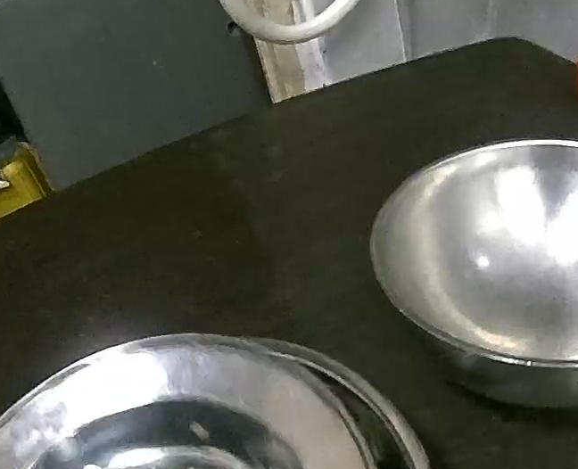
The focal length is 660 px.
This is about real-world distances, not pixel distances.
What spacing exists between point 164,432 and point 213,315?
101 millimetres

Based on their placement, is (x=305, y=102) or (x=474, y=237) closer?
(x=474, y=237)

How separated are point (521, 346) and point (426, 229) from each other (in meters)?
0.057

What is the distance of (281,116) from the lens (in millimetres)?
446

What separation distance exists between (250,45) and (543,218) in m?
0.616

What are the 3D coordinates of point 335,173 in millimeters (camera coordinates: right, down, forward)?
(26, -35, 372)

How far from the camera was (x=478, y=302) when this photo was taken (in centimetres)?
24.3

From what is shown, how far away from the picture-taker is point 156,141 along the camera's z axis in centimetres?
110.2

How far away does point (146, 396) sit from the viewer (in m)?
0.207

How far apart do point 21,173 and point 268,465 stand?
1.446 meters

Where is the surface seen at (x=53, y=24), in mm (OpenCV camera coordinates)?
(-355, -331, 935)

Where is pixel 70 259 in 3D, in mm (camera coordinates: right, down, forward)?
(-127, 12, 371)

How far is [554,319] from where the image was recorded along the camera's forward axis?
0.237 metres

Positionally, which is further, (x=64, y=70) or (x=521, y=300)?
(x=64, y=70)

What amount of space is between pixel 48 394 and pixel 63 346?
0.105 meters

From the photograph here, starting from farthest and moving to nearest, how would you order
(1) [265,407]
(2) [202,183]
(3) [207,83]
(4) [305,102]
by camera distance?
(3) [207,83] → (4) [305,102] → (2) [202,183] → (1) [265,407]

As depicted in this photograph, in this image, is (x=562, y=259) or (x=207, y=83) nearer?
(x=562, y=259)

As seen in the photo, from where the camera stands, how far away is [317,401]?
0.184 metres

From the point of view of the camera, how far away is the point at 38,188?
4.996 feet

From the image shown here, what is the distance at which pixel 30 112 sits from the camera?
3.270ft

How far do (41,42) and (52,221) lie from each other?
0.642 metres

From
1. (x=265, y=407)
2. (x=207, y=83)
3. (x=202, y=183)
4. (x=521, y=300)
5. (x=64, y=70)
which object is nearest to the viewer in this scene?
(x=265, y=407)

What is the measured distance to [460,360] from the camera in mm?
195
